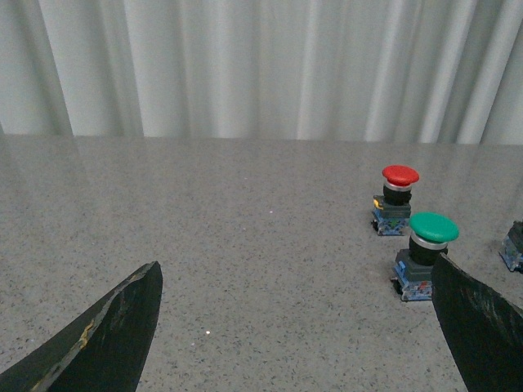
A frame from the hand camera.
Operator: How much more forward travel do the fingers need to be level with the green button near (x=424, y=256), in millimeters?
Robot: 133
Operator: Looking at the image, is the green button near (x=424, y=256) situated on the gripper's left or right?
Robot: right
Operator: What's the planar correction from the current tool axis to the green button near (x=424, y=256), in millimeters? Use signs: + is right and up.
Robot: [127, -105]
